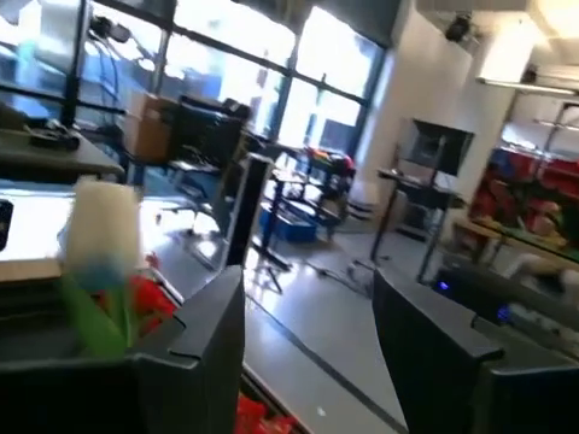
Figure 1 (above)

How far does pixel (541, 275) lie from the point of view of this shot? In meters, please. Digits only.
3.03
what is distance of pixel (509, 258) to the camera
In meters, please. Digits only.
3.21
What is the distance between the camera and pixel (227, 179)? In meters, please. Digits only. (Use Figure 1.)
2.76
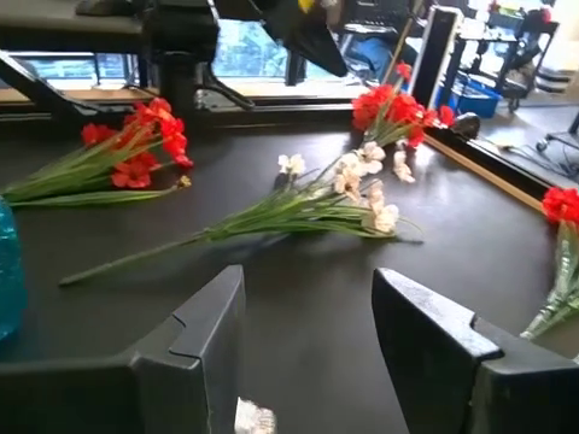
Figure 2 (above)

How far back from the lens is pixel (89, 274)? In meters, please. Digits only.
0.28
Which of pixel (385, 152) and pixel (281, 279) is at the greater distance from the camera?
pixel (385, 152)
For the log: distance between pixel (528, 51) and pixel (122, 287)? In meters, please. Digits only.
4.50
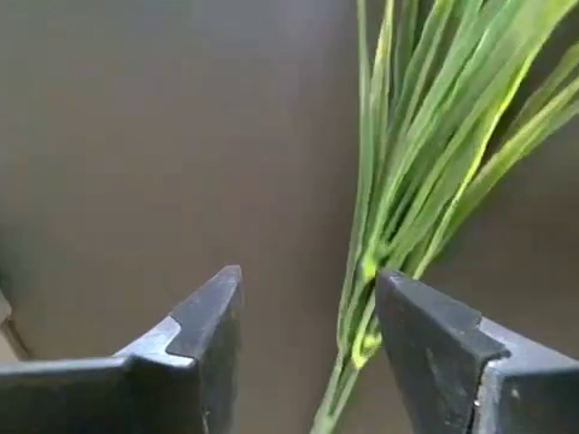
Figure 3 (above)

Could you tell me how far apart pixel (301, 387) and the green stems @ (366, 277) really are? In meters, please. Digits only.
0.06
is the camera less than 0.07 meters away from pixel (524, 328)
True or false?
false
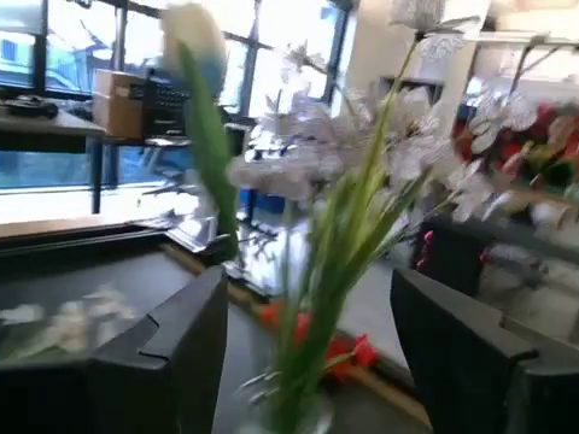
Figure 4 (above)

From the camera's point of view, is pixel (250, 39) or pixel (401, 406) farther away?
pixel (250, 39)
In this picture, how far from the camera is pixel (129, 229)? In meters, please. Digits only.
0.72
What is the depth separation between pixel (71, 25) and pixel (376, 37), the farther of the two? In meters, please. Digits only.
1.88
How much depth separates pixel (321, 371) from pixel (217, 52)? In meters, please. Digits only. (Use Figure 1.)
1.57
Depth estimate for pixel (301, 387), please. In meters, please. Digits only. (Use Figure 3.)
0.15
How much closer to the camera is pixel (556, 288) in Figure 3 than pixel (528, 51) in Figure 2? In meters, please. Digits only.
3.61
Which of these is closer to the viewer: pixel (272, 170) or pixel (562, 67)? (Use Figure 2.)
pixel (272, 170)
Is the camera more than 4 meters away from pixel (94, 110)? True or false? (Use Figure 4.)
false
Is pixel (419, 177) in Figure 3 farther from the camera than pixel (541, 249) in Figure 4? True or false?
false
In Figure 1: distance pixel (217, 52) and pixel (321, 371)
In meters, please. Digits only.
3.04
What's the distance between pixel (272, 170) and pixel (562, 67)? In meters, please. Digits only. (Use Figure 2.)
5.10
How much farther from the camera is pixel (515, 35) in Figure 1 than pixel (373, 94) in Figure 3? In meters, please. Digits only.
4.69
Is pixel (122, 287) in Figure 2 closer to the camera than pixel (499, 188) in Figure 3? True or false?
false
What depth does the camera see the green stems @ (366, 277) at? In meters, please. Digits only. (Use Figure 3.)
0.11
